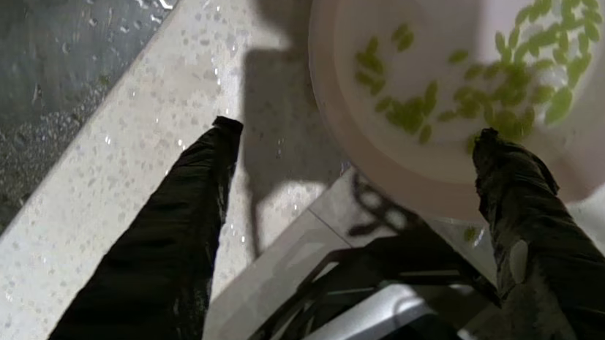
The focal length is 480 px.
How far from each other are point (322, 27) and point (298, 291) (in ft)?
0.423

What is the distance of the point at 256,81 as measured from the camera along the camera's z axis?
21.4 centimetres

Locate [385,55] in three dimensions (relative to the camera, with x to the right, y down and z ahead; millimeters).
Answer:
(37, -50, 210)

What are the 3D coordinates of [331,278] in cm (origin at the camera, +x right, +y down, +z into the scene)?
(1.5, 5.4, 23.7)

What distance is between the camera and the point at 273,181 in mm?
229

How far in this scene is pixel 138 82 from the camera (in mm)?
219

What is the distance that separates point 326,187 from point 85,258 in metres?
0.133

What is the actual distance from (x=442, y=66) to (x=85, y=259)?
20.3 cm

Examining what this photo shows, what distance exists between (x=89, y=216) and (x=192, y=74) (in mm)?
92

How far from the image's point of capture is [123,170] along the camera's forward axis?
23.3cm

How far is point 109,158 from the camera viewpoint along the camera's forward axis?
23.1 cm

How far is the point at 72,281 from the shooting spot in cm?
25.4

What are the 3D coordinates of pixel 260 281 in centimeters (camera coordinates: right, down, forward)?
(-2.1, 5.7, 24.4)

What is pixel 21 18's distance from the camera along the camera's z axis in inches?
8.47

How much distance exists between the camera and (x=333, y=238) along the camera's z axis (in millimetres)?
233

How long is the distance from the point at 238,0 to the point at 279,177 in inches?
3.18

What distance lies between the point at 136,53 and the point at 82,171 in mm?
66

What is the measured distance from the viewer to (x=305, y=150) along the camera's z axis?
222mm
